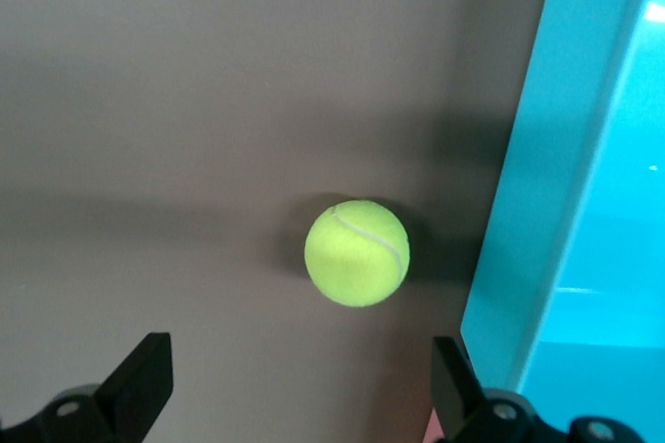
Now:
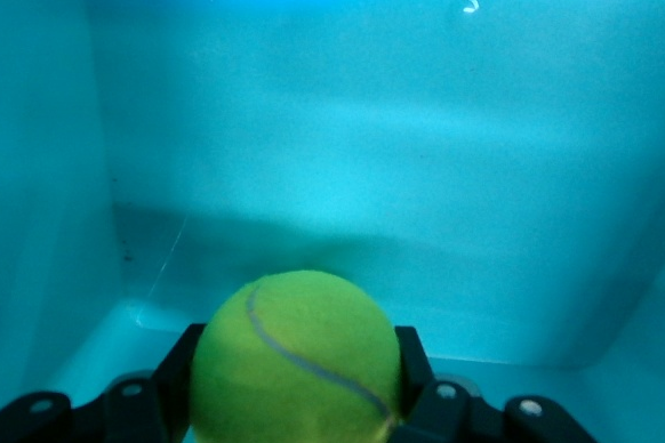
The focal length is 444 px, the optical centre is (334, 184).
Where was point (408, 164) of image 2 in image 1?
[620, 233]
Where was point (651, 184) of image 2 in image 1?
out of view
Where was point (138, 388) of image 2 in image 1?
on the gripper
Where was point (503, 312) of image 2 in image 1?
[660, 312]
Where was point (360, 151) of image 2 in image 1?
[599, 228]
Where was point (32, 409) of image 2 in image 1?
on the gripper
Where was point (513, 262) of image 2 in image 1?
out of view
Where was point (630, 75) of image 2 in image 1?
out of view
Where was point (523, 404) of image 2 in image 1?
on the gripper
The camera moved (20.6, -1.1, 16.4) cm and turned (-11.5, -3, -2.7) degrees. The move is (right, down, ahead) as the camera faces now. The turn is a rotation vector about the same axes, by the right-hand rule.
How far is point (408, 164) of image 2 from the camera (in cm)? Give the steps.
In image 1: (620, 233)
Lens distortion: small
Corrected for the turn = (620, 233) rotated by (11.5, 3, 2.7) degrees = (652, 158)
Shift in x = 652 - 408 = 244 px
Pixels from centre = 652 - 334 = 318 px
Depth = (focal length × move right - pixels from centre × move ahead) / shift = (444 × 20.6 - 318 × 16.4) / 244 = (9146.4 - 5215.2) / 244 = 3931.2 / 244 = 16.1 cm
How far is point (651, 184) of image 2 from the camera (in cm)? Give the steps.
In image 1: out of view, so can't triangulate
Estimated depth ≈ 16.1 cm
